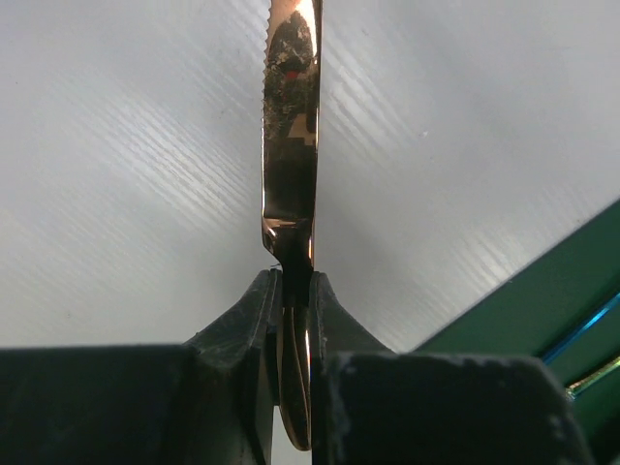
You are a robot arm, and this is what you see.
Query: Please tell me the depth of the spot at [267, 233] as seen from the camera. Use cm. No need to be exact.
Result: ~13 cm
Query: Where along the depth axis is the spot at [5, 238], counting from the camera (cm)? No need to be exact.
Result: ~17 cm
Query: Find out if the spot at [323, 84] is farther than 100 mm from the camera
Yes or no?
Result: yes
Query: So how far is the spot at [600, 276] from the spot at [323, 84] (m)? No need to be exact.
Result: ~0.17 m
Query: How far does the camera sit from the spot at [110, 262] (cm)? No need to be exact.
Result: ~18 cm
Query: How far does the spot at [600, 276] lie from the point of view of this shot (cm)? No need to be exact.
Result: ~19 cm
